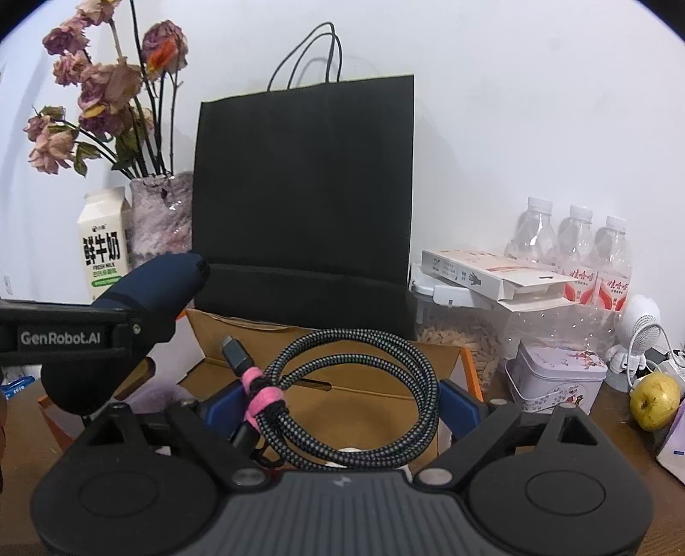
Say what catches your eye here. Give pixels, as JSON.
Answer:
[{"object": "pink tie", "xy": [261, 400]}, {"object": "cable", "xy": [355, 398]}]

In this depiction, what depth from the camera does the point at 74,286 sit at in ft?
2.013

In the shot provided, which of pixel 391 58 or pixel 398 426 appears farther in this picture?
pixel 391 58

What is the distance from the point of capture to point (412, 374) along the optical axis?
15.0cm

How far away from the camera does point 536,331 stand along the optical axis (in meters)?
0.337

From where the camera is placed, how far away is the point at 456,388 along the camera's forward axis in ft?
0.396

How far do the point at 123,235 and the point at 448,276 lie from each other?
41.0 cm

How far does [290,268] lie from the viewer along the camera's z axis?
32.8cm

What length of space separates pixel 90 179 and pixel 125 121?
397 mm

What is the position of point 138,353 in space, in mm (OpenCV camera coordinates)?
(-94, 20, 122)

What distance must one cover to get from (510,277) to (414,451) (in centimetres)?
19.1

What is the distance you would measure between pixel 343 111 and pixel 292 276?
0.572 ft

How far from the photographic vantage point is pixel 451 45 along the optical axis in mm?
289

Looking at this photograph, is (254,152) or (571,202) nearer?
(254,152)

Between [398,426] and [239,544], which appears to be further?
[398,426]

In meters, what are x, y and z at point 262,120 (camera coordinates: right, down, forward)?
(-0.085, -0.197, 0.283)

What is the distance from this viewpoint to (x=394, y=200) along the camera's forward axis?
27.2 centimetres

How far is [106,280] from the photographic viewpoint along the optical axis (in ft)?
1.147
